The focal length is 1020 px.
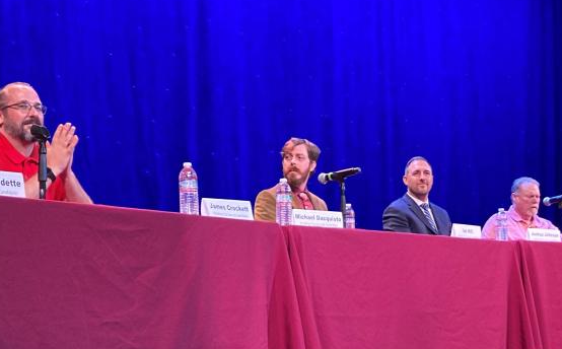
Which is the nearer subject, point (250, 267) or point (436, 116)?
point (250, 267)

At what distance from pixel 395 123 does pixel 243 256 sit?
4.61 metres

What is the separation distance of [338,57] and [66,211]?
4.89 meters

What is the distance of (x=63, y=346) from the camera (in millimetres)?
2297

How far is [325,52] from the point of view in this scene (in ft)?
23.0

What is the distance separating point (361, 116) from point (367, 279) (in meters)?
3.94

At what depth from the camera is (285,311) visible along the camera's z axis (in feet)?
9.95

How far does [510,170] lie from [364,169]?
1508 mm

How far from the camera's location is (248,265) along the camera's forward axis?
289cm

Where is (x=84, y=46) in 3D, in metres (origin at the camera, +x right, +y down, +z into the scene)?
(-1.10, -0.72, 5.86)

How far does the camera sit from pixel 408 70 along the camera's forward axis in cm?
750

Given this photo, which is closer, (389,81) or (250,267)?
(250,267)

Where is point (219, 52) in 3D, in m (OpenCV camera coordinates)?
(-0.38, -0.76, 6.43)

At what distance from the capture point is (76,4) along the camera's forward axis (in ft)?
19.2

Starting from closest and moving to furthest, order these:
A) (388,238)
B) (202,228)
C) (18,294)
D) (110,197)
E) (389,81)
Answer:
(18,294)
(202,228)
(388,238)
(110,197)
(389,81)

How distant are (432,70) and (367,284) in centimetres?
455

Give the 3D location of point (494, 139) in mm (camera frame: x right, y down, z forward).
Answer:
(1673, -274, 7940)

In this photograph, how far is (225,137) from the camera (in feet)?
21.0

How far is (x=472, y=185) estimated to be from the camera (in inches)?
305

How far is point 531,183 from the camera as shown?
493 cm

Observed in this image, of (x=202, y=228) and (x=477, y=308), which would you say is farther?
(x=477, y=308)

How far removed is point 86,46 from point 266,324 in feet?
10.8

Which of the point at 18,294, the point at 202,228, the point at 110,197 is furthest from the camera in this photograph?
the point at 110,197
